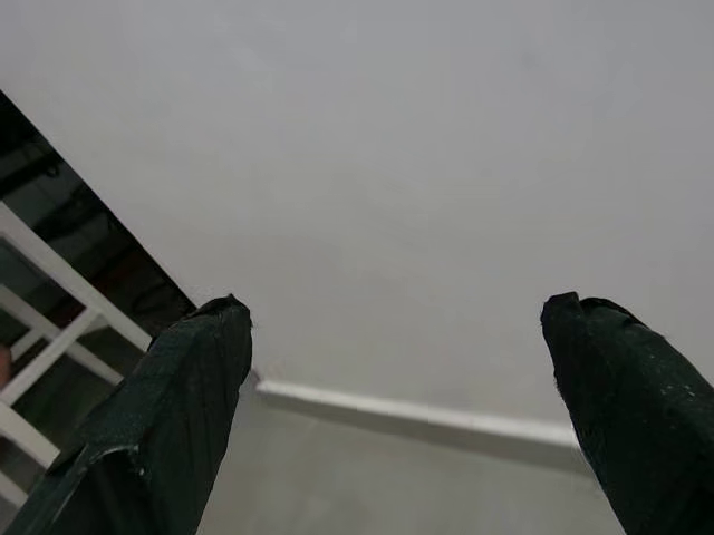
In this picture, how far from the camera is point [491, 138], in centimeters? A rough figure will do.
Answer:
~44cm
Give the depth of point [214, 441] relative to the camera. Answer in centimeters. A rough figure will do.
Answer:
~8cm
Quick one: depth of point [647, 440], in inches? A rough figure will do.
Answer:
~3in
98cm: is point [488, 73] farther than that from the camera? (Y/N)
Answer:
N
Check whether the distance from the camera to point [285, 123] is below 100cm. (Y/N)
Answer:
Y
